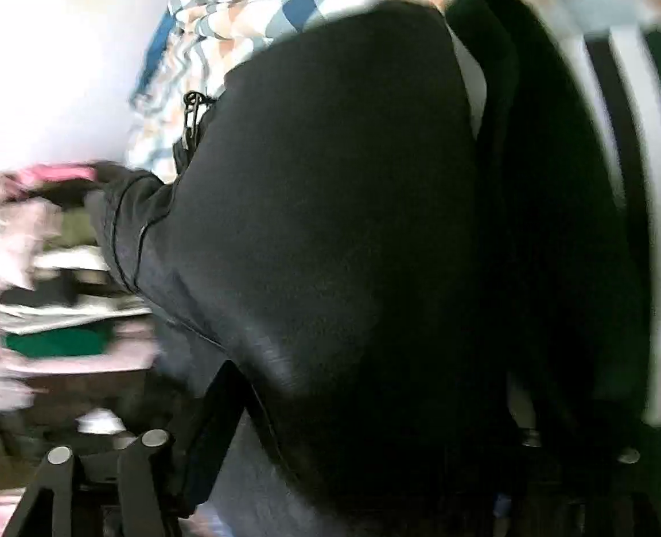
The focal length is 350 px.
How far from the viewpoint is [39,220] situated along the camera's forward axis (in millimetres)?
1148

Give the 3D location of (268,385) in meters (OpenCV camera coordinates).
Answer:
(-0.018, 0.034, 0.098)

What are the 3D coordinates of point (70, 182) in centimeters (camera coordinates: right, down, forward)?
(-122.9, -40.9, 131.4)

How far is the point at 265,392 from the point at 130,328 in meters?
1.758

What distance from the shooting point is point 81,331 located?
1.386m

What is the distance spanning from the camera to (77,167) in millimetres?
1227

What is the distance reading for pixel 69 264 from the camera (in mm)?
1229

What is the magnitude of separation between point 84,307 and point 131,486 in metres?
1.637

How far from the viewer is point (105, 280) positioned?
138.4 cm

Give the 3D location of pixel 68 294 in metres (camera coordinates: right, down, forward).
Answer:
(-1.147, 0.108, 1.242)

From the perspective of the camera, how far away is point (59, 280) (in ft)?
3.981

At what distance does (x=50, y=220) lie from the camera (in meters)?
1.193

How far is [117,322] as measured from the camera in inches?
59.25

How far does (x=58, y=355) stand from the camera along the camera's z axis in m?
1.290
